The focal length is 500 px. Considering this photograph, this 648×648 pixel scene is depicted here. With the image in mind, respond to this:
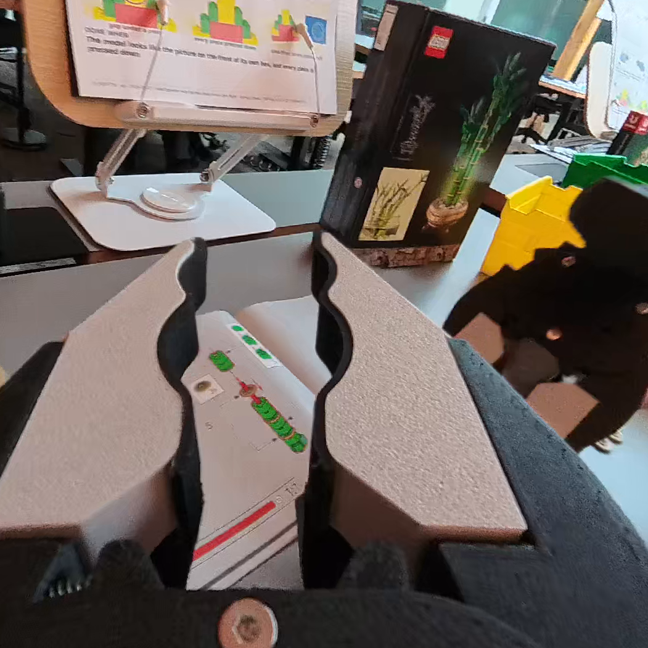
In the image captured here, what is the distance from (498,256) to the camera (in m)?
0.645

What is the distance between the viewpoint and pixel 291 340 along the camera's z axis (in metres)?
0.421

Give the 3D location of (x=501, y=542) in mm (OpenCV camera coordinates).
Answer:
(21, 27, 68)

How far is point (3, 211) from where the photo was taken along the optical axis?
0.374 meters

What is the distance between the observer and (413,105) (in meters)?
0.475

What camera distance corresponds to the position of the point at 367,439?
7.8cm

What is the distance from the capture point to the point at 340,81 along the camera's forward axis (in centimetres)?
52.6

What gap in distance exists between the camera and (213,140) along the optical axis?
279.9 cm

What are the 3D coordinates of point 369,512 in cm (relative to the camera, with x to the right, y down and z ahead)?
(0.5, 2.5, 7.1)

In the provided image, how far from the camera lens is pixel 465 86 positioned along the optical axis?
49.4 centimetres

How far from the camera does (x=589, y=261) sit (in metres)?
0.283

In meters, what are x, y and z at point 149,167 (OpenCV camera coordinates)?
(-0.806, -0.722, 2.123)
